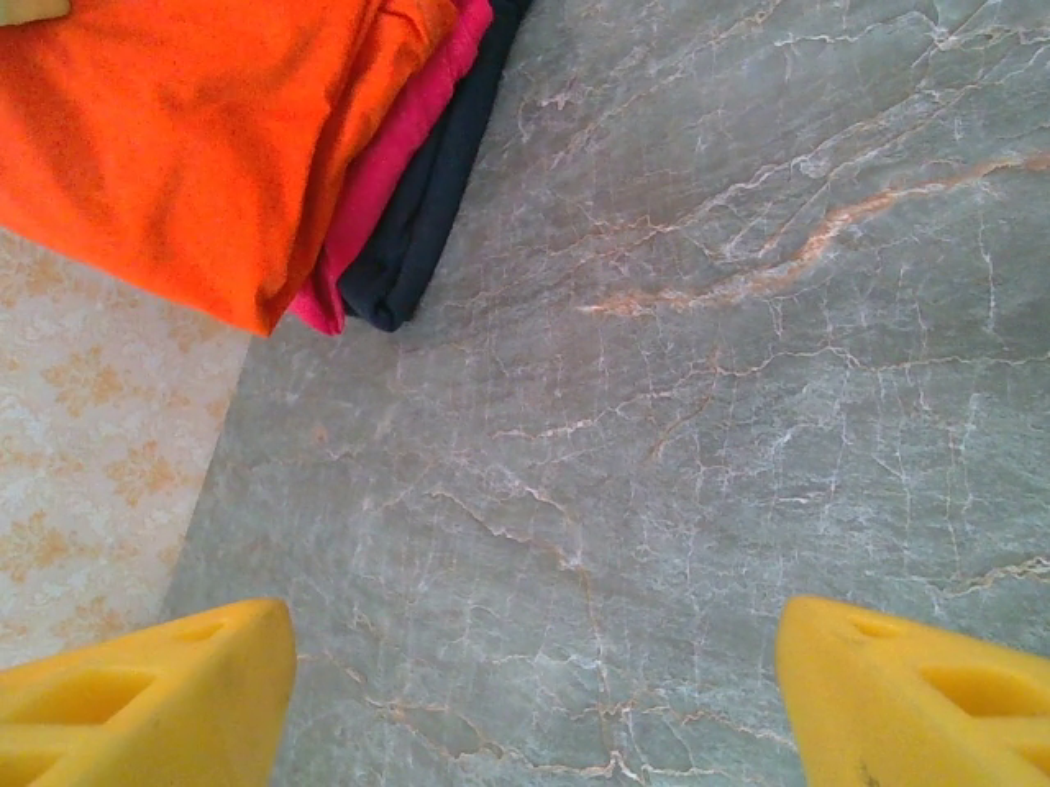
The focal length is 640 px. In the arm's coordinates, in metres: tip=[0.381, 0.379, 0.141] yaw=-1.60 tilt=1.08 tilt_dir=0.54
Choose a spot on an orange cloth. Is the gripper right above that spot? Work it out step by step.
Orange cloth: pixel (181, 138)
Spot straight below the gripper: (845, 635)
Error right in the image ≈ -0.180 m
Error up in the image ≈ 0.194 m
Image right, in the arm's axes = (cos(yaw), sin(yaw)) = (cos(-1.60), sin(-1.60)) = (-0.029, -1.000)
Image up, in the arm's axes = (-sin(yaw), cos(yaw)) = (1.000, -0.029)
Move = error right × image right + error up × image up = -0.180 × (-0.029, -1.000) + 0.194 × (1.000, -0.029) = (0.199, 0.174) m
New position = tip + move = (0.381, 0.379) + (0.199, 0.174) = (0.580, 0.553) m
Distance to move = √(0.199² + 0.174²) = 0.264 m
Lined up (within 0.02 m)? 0.264 ≥ 0.02, so no
